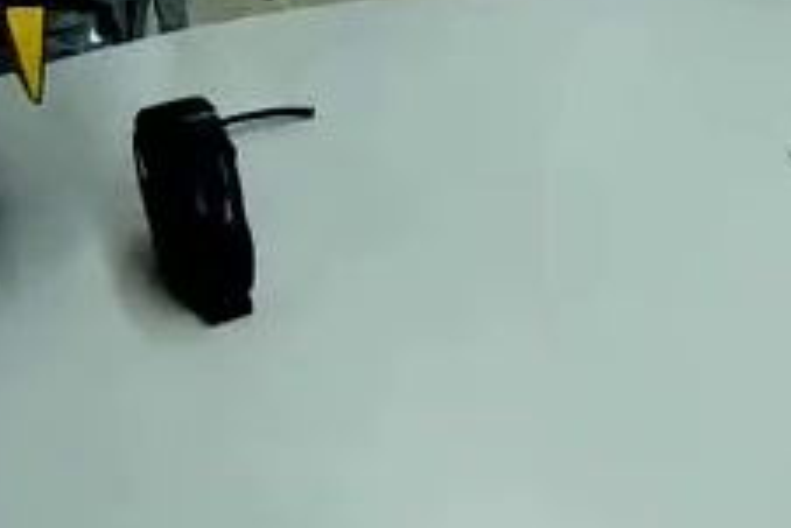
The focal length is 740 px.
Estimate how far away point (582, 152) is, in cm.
50.9
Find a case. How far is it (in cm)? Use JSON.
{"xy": [194, 208], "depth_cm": 32.1}
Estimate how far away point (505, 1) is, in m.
0.782
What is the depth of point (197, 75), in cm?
56.9
